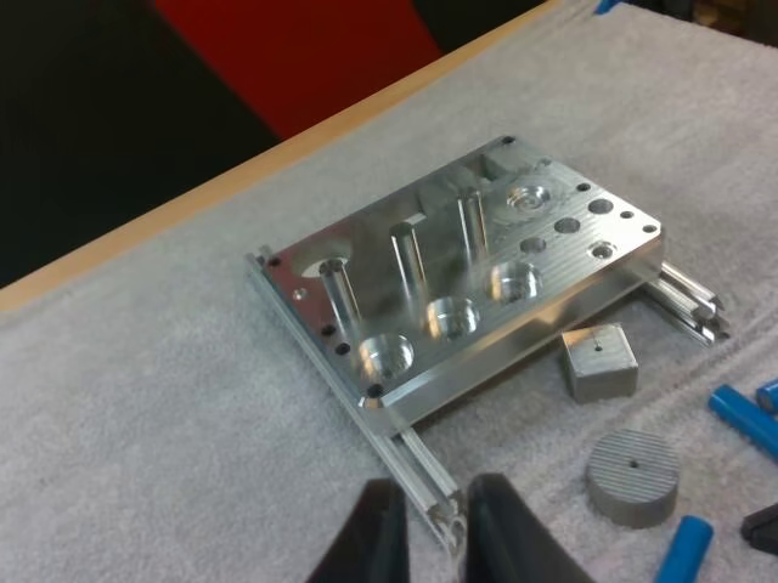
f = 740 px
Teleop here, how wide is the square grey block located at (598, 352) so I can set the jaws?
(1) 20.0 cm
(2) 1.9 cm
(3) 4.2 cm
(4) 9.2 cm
(3) 4.2 cm
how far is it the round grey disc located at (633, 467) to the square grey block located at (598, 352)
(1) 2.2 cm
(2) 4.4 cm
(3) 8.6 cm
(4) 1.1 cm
(3) 8.6 cm
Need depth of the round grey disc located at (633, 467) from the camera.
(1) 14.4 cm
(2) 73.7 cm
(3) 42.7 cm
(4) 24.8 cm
(3) 42.7 cm
